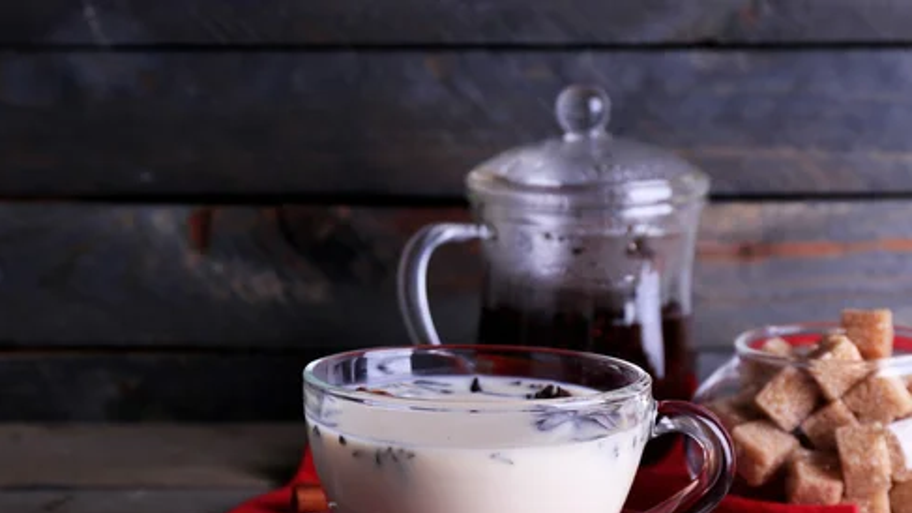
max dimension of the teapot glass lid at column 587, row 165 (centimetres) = 8.4
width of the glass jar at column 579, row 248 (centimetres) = 9.7
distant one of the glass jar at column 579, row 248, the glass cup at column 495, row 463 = glass jar
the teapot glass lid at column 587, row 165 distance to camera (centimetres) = 74.4
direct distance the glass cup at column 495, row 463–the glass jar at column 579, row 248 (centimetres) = 20.0
